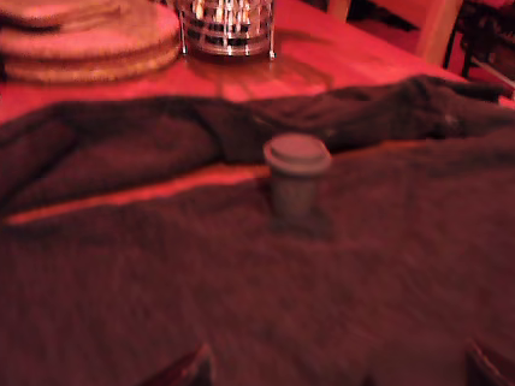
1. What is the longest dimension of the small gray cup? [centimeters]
4.4
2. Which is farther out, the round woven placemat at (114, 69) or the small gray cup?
round woven placemat
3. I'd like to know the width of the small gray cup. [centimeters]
3.0
